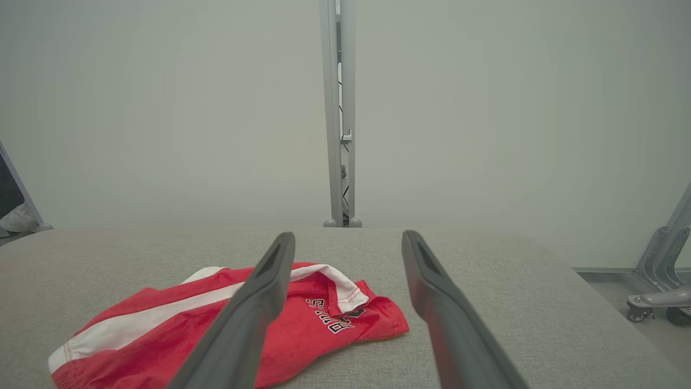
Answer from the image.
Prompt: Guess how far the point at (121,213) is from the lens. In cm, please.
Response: 82.5 cm

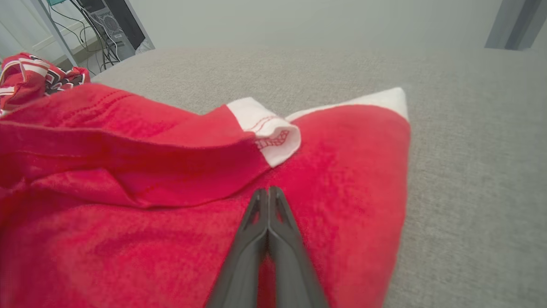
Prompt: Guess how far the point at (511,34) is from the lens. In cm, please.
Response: 41.3 cm

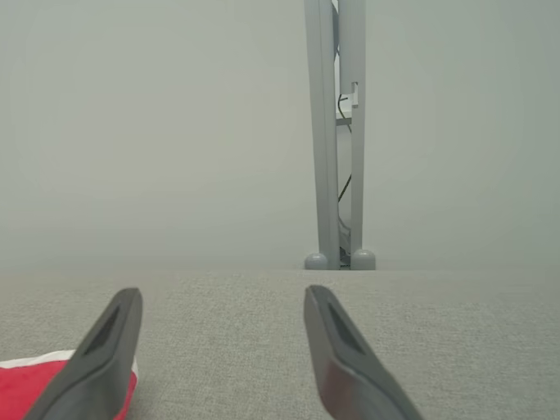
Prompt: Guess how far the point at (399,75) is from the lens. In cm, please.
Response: 60.0 cm

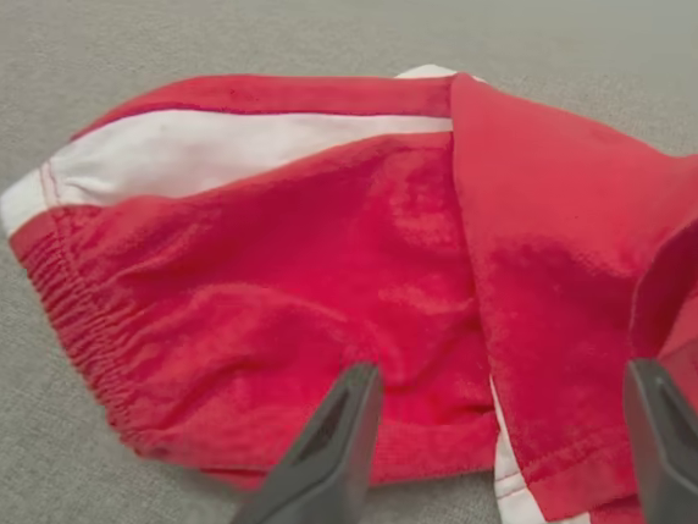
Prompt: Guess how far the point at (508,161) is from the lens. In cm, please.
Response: 17.0 cm

